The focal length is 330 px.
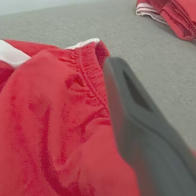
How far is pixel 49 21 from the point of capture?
17.00 inches

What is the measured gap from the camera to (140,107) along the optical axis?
9.0cm

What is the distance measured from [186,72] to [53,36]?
0.526 ft

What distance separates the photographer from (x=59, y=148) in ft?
0.658

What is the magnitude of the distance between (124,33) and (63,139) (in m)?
0.269

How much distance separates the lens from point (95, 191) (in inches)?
7.24

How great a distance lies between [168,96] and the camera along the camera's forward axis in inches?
13.73

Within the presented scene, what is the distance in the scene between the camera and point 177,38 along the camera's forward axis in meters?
0.462

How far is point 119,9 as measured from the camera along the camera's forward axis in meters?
0.510

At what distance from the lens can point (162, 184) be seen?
0.243 feet

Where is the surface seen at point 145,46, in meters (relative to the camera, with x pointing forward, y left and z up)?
(0.423, -0.058, 0.066)

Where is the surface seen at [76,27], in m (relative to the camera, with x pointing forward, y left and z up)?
(0.428, 0.029, 0.094)

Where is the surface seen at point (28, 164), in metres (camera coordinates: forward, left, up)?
(0.193, 0.041, -0.039)

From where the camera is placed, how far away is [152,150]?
0.080 m

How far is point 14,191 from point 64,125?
5.3 centimetres
